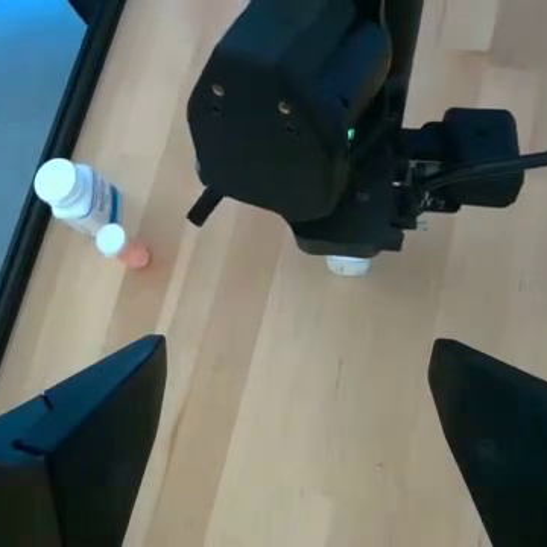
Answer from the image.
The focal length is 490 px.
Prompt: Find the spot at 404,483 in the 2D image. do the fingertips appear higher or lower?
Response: Higher

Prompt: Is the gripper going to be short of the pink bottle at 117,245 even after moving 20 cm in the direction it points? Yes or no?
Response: Yes

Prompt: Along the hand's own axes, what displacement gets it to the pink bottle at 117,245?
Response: 12.5 cm left; 5.8 cm down; 29.6 cm forward

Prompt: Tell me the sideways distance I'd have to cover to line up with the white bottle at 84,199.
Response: 15.8 cm left

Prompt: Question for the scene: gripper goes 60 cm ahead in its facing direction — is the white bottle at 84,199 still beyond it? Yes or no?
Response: No

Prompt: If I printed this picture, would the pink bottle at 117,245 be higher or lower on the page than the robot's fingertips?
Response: Higher

